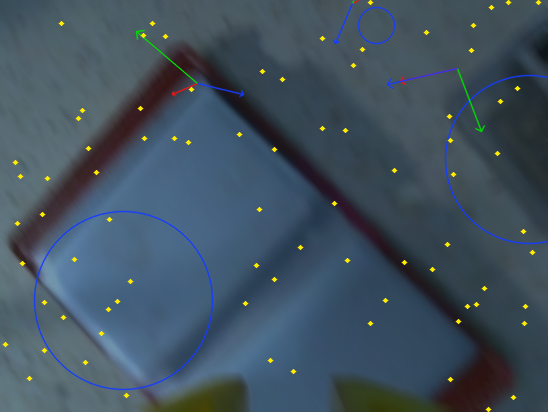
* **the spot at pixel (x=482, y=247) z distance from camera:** 186 millimetres.
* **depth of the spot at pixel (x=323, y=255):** 191 millimetres.
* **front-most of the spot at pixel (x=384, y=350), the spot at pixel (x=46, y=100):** The spot at pixel (x=384, y=350).
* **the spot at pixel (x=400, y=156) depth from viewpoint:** 191 millimetres.
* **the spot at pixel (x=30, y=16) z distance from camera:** 222 millimetres.
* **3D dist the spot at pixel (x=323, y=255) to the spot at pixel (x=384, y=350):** 36 millimetres.
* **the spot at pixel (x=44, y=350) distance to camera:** 227 millimetres.
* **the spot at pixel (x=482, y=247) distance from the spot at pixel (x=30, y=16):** 188 millimetres.
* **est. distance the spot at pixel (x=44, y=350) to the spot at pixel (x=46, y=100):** 98 millimetres.
